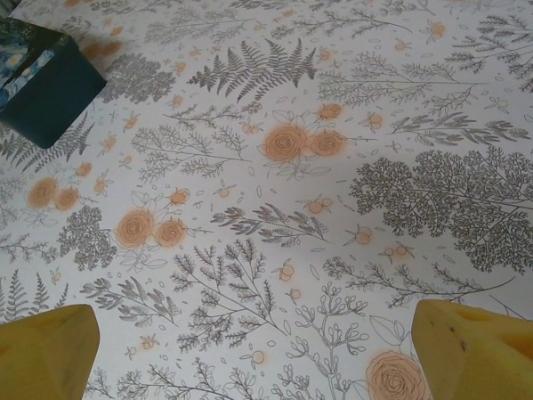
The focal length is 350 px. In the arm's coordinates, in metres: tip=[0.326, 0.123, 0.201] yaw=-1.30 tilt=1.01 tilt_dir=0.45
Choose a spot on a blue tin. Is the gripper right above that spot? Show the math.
Blue tin: at (25, 79)
Going straight down, the gripper lands at: (323, 365)
Gap right in the picture ~ -0.294 m
Gap up in the picture ~ 0.293 m
Picture right, in the arm's axes = (cos(yaw), sin(yaw)) = (cos(-1.30), sin(-1.30)) = (0.267, -0.964)
Picture up, in the arm's axes = (-sin(yaw), cos(yaw)) = (0.964, 0.267)
Move = gap right * picture right + gap up * picture up = -0.294 * (0.267, -0.964) + 0.293 * (0.964, 0.267) = (0.204, 0.362) m
Goal = tip + move = (0.326, 0.123) + (0.204, 0.362) = (0.530, 0.485) m
Distance to move = sqrt(0.204**2 + 0.362**2) = 0.416 m
Lined up (within 0.02 m)? 0.416 >= 0.02, so no
